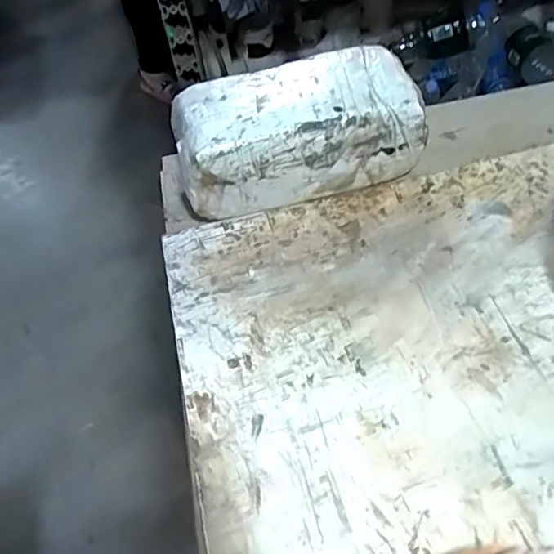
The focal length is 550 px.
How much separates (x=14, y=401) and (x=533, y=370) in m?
1.571

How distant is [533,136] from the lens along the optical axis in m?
0.629

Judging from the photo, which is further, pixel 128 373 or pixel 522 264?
pixel 128 373

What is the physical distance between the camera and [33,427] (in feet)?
5.037

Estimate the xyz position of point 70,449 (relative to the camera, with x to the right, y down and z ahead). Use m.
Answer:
(-0.545, 0.454, 1.450)

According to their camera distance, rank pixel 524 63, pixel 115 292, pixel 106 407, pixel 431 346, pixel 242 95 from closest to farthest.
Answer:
1. pixel 431 346
2. pixel 242 95
3. pixel 524 63
4. pixel 106 407
5. pixel 115 292

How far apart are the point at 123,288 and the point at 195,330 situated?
51.32 inches

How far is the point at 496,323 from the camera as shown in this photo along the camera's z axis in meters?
0.474

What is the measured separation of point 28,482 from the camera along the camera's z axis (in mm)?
1424

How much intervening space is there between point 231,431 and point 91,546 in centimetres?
115.6

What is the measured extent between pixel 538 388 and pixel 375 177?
0.857ft

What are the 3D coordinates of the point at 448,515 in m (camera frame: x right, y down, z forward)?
(0.119, 0.165, 0.381)

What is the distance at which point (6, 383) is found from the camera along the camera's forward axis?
1.668m

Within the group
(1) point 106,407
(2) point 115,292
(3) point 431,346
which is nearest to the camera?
(3) point 431,346

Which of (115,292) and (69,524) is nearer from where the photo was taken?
(69,524)

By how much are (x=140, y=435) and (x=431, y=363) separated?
116.9cm

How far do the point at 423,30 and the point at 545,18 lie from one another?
1.208 ft

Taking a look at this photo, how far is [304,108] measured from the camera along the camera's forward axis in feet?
1.676

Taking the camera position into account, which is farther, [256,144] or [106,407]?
[106,407]

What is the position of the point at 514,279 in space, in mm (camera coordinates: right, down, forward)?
(215, 3, 497)

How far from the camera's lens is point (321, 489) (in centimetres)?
40.0

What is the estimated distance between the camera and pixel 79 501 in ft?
4.603

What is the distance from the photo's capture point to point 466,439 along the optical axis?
412 mm
